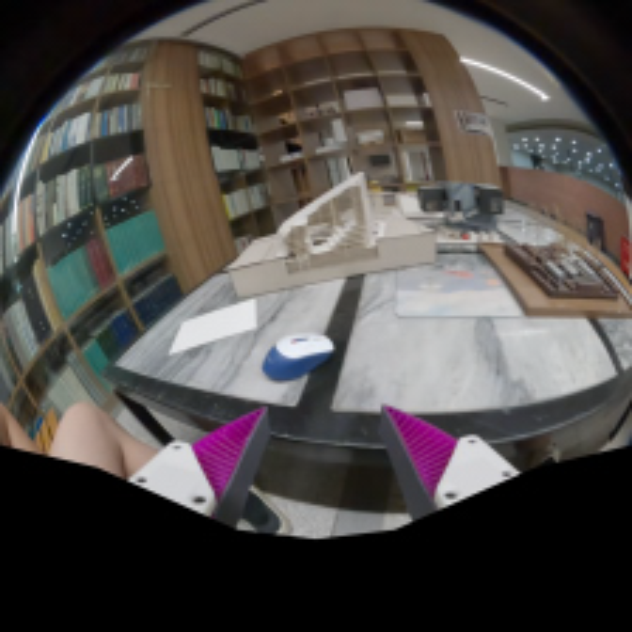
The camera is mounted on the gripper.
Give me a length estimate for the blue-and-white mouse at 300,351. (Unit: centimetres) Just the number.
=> 10.8
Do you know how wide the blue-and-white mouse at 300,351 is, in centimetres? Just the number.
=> 6.3
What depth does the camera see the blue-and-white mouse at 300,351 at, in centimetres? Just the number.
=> 34.9
